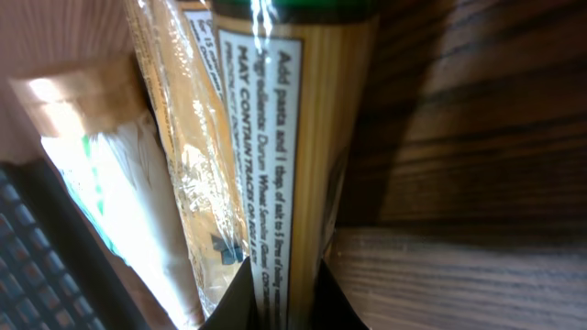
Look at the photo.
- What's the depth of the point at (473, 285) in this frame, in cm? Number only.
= 8.6
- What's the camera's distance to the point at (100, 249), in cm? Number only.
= 44.3
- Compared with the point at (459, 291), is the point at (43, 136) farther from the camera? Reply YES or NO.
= YES
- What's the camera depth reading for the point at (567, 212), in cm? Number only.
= 6.5
